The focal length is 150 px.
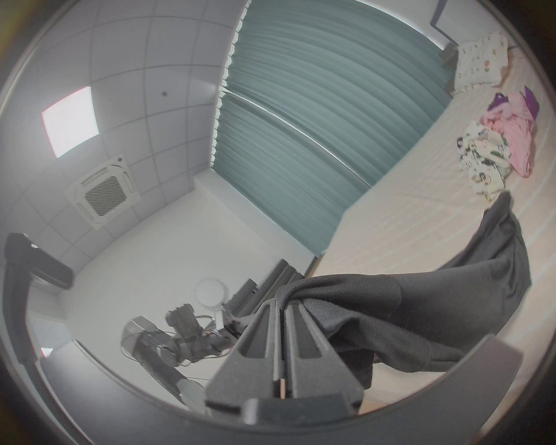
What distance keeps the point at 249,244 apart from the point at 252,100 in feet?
7.761

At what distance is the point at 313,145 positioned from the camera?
168.4 centimetres

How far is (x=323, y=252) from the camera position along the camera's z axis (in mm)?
2699

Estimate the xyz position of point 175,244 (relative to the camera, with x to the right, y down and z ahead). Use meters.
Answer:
(-1.812, 0.375, 2.335)

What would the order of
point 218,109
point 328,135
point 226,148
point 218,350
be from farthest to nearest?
1. point 226,148
2. point 218,109
3. point 328,135
4. point 218,350

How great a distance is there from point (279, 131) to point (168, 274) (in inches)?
108.39

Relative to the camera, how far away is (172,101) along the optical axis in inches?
54.07

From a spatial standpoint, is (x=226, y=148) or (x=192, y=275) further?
(x=226, y=148)

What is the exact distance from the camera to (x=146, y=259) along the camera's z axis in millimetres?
2021

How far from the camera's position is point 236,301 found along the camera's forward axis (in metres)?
1.937

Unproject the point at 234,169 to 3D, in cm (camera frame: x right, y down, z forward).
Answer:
(-82.0, -101.1, 268.7)

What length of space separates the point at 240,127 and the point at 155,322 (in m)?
3.311

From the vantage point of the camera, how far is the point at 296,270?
99.82 inches

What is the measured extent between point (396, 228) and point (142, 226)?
137.13 inches

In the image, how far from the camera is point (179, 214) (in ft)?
8.612

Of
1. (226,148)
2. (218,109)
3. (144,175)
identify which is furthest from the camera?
(226,148)

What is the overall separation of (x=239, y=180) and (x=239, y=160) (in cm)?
43.2

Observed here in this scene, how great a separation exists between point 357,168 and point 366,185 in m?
0.234

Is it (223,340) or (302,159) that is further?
(302,159)

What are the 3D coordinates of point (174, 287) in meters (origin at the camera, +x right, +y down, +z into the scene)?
(-1.643, 1.028, 2.000)

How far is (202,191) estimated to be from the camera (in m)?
2.868

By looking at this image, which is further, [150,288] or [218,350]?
[150,288]

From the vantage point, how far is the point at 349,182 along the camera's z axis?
1.706 meters
